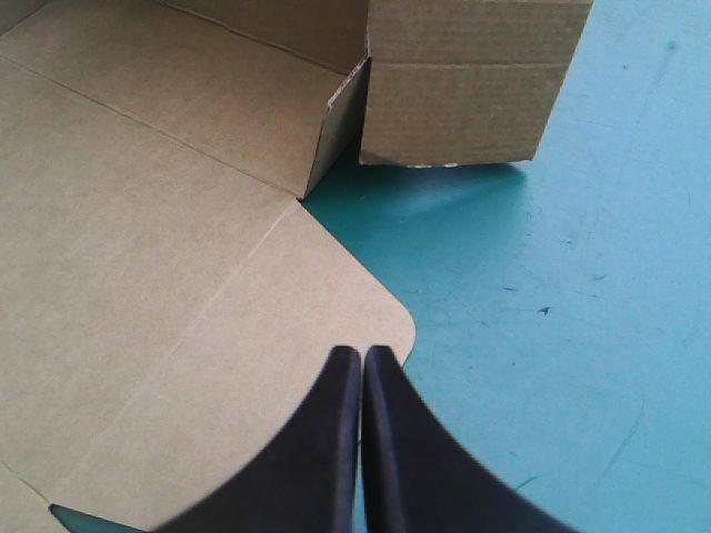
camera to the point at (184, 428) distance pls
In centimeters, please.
It's roughly 24.3 centimeters from the lens.
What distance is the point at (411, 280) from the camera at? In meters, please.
About 0.278 meters from the camera.
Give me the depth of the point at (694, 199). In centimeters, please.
I'd say 29.4 centimeters.
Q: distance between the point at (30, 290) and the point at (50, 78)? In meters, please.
It's about 0.156 meters.
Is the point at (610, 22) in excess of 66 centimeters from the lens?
Nope.
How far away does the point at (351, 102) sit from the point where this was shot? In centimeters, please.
Roughly 27.6 centimeters from the viewpoint.
